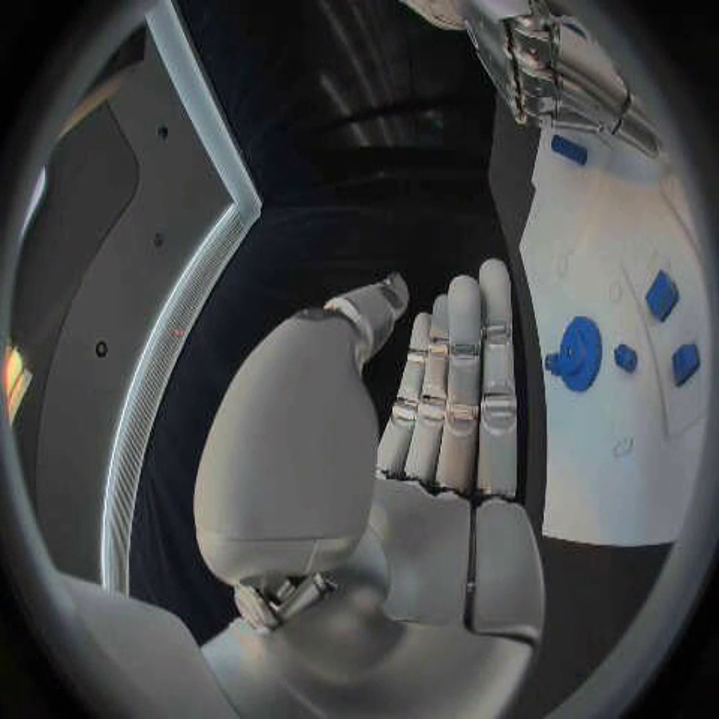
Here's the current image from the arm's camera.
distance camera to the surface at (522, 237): 29 centimeters.
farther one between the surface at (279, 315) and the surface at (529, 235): The surface at (279, 315).
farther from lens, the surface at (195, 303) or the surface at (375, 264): The surface at (195, 303).
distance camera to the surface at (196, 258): 84 centimeters.
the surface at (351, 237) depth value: 73 centimeters.
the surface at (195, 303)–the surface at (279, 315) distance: 62 centimeters.
